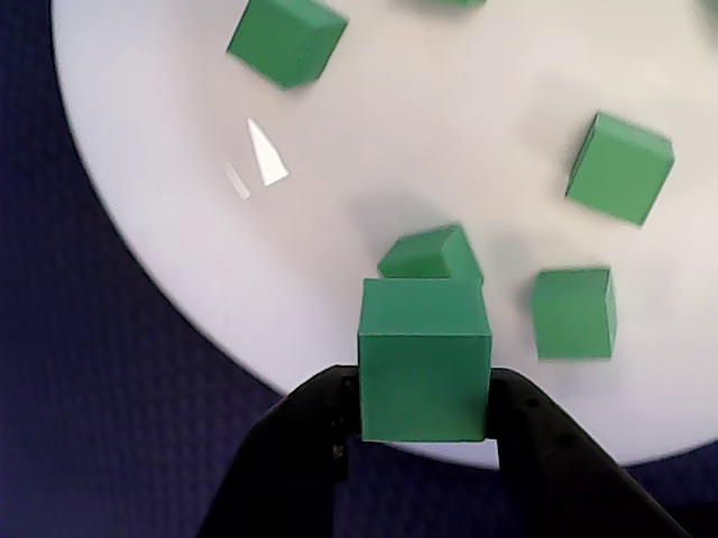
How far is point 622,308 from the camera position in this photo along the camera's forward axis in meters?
0.183

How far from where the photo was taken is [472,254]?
191 mm

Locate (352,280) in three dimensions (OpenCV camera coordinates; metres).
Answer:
(-0.017, 0.005, 0.208)

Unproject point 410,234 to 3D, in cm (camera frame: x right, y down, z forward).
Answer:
(0.2, -1.0, 19.8)

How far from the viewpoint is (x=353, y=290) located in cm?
20.9

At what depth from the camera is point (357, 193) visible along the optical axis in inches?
7.83

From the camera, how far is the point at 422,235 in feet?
0.632

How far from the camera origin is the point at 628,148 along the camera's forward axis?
145 mm

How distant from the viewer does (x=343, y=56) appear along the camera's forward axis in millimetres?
177

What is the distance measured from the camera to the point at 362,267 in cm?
20.7

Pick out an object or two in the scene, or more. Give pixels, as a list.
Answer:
- white plate (338,168)
